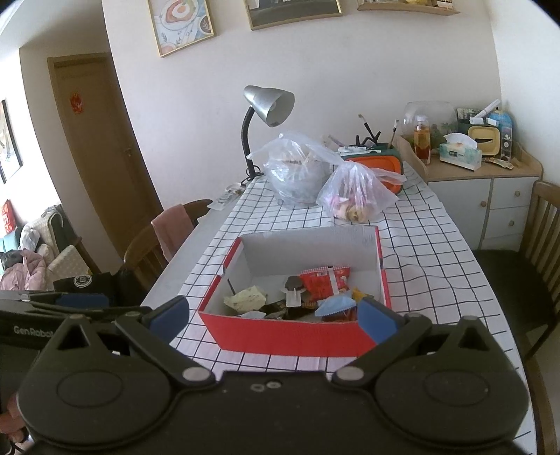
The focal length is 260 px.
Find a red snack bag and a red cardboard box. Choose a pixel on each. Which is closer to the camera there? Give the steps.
Red snack bag: at (317, 280), depth ≈ 47.8 cm
Red cardboard box: at (261, 259), depth ≈ 54.8 cm
Comparison: 47.8 < 54.8
Closer: red snack bag
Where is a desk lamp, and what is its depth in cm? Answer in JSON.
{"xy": [273, 105], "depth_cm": 73.2}
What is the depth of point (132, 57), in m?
0.91
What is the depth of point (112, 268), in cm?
202.6
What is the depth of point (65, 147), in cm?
153.8
